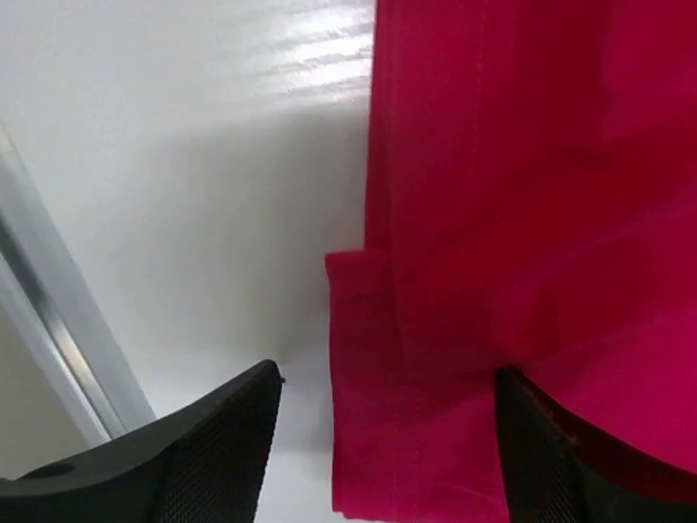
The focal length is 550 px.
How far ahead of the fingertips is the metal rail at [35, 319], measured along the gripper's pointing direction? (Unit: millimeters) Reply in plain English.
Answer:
The forward distance from the fingertips along the gripper's pointing direction to the metal rail at [35, 319] is 25 mm.
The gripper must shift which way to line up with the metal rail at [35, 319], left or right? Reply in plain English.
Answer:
With the gripper as reference, the metal rail at [35, 319] sits to the left.
